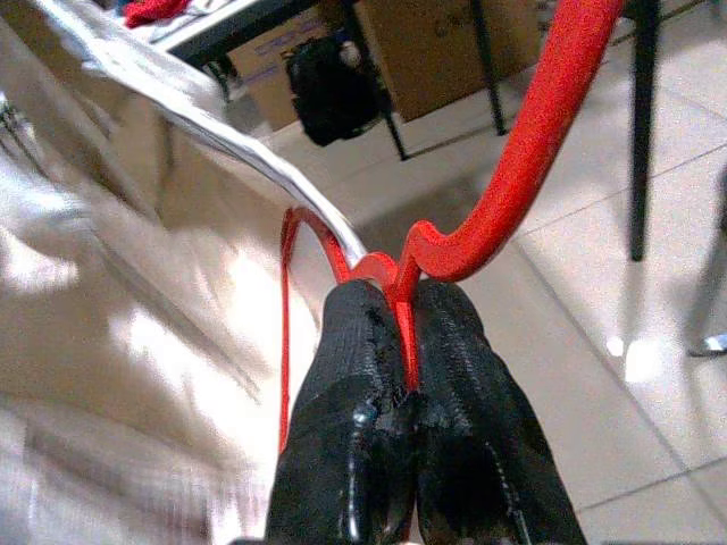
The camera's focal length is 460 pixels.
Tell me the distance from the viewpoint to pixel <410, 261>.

75 mm

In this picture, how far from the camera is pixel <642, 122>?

682 mm

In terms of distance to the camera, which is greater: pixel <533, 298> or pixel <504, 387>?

Pixel <533, 298>

